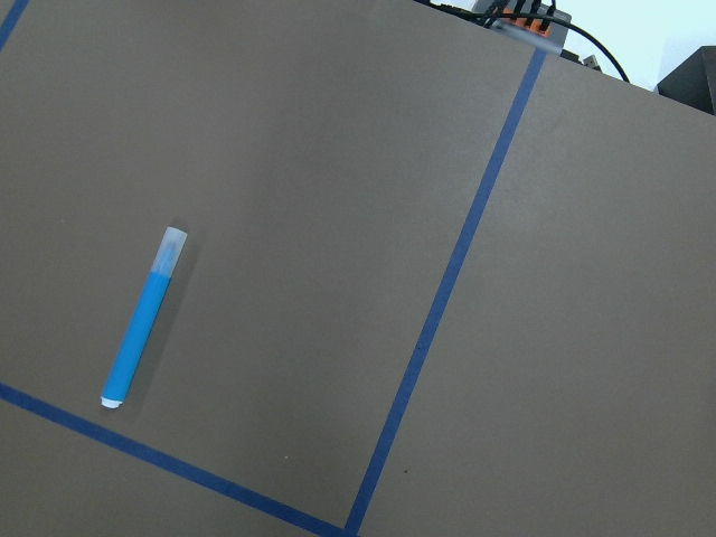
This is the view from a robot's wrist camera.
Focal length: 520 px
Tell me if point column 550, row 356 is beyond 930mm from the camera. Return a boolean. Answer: false
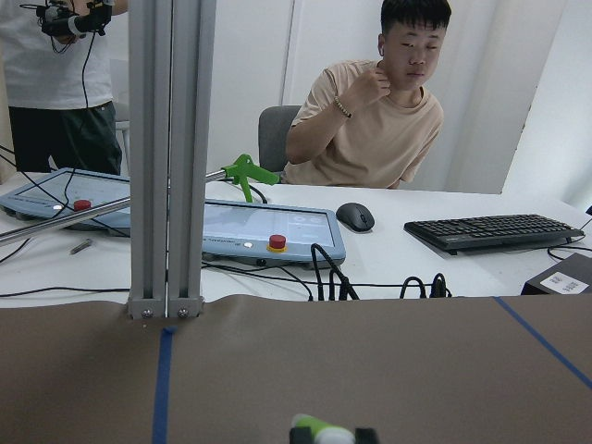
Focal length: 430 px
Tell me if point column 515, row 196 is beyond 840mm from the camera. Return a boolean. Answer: true
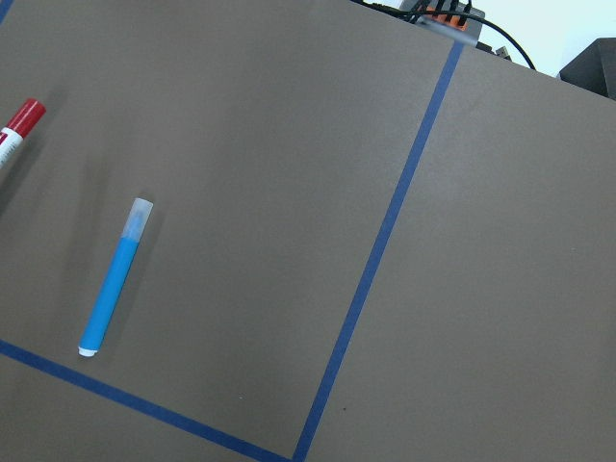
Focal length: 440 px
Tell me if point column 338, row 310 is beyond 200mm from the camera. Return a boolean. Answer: true
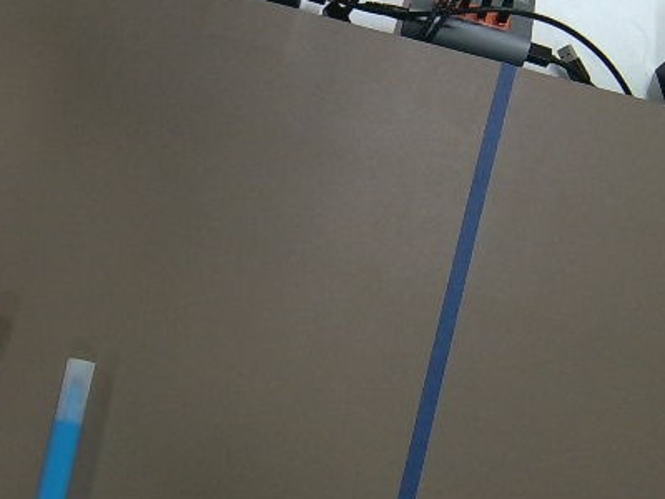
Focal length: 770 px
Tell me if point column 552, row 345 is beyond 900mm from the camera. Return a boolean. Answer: false
